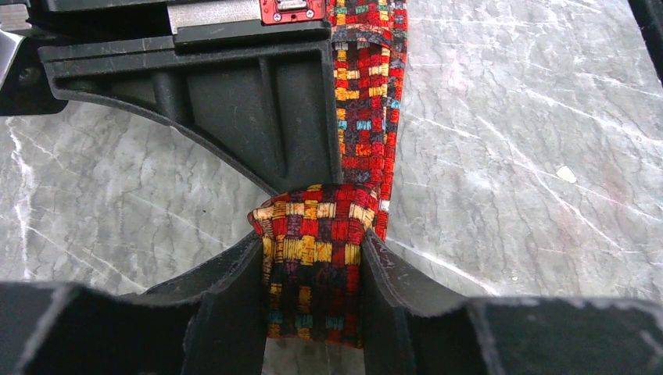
dist the surface at (47, 83) to the surface at (605, 256)? [cm]
approximately 27.8 centimetres
dist the surface at (231, 182) to the surface at (499, 115)? [cm]
approximately 15.7 centimetres
dist the surface at (137, 69) to the surface at (312, 134)? [cm]
approximately 6.5 centimetres
Which is nearer to us in this shot, the surface at (605, 256) or the surface at (499, 115)?
the surface at (605, 256)
Can you tell how far the surface at (231, 182) is from the camera? [cm]
approximately 17.4 centimetres
Let me know the depth of the surface at (608, 199). [cm]
approximately 17.5 centimetres
Guess how far the surface at (312, 134) is from the lens. [cm]
approximately 13.4 centimetres
Estimate the distance from the camera to the surface at (137, 69). [cm]
approximately 11.4 centimetres
